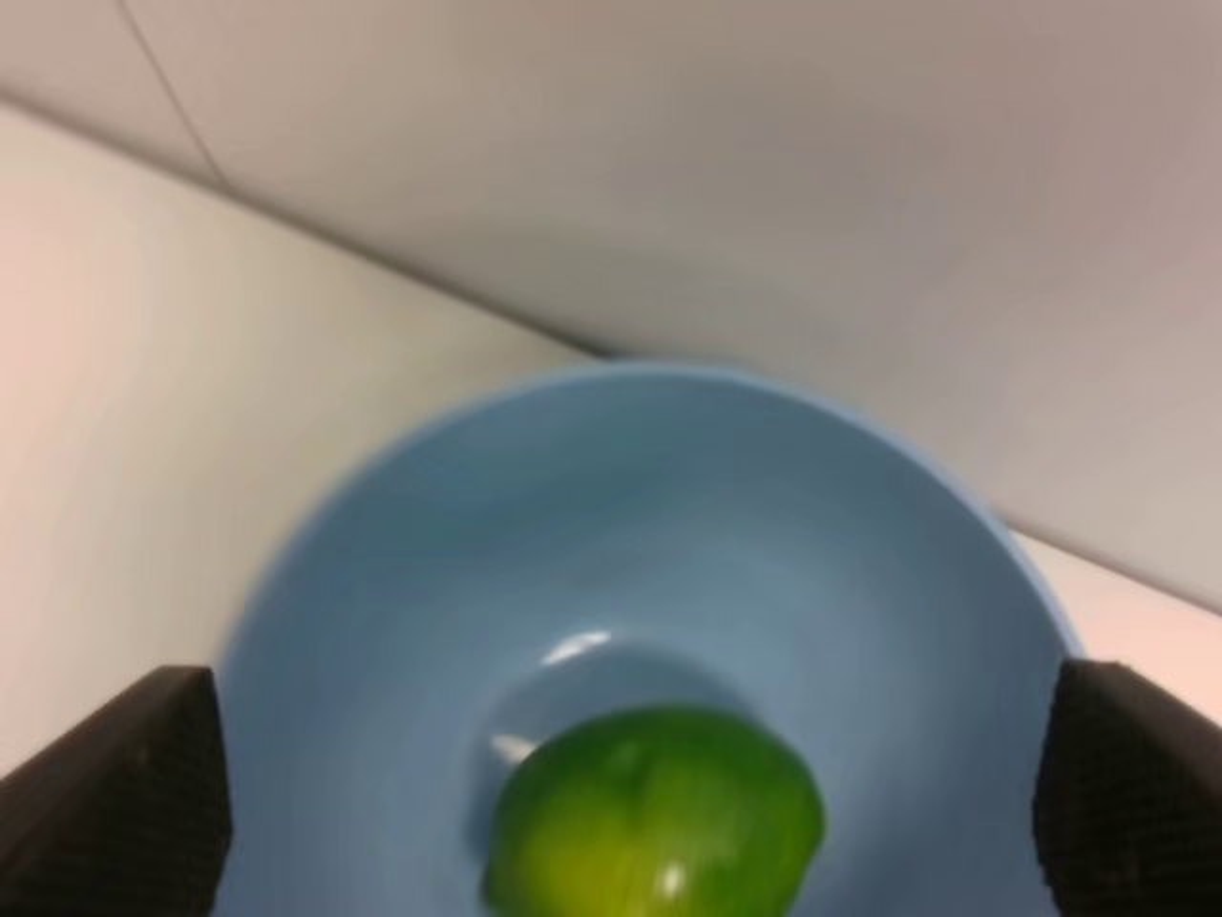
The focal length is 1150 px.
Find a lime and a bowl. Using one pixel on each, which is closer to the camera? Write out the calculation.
Lime: at (653, 812), depth ~ 24.8 cm
Bowl: at (382, 574), depth ~ 29.7 cm
Compare the depths: 24.8 < 29.7
Closer: lime
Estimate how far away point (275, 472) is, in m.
0.371
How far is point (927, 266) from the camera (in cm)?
23.8
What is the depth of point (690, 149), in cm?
24.2
